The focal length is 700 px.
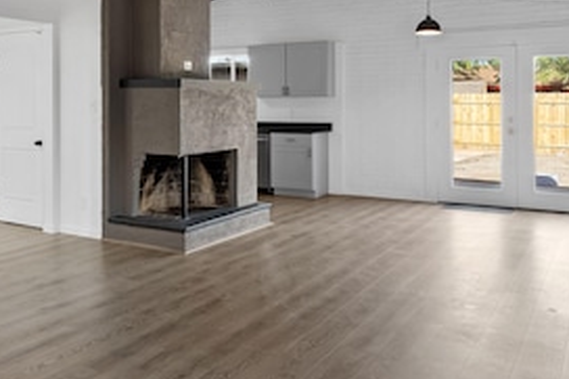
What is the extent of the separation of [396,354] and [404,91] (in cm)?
608

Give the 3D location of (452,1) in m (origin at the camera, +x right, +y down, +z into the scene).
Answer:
(2.04, -2.37, 9.12)

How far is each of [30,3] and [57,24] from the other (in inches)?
15.4

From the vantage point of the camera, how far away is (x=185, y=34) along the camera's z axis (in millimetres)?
6853

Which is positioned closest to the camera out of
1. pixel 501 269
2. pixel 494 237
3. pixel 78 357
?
pixel 78 357

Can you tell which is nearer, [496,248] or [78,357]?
[78,357]

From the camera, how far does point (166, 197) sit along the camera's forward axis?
707 cm

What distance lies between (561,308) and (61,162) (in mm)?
4344

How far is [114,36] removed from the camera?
6.38 metres

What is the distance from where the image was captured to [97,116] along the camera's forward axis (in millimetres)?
6419

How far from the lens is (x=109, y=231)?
256 inches

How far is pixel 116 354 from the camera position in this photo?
3.69 metres

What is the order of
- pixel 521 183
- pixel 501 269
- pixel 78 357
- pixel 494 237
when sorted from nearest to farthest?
pixel 78 357, pixel 501 269, pixel 494 237, pixel 521 183

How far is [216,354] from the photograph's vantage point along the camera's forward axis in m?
3.81

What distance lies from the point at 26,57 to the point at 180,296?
3.39 metres

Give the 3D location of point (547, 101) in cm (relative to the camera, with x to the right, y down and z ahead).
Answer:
(299, -108, 894)

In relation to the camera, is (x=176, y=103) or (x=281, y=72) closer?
(x=176, y=103)

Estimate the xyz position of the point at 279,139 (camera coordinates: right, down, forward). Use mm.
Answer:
(-107, -701, 9789)

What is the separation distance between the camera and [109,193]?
6537 mm

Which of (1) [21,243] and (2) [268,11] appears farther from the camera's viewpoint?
(2) [268,11]

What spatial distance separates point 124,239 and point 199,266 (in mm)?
1115

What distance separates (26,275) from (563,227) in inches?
219

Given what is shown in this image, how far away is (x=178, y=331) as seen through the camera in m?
4.12
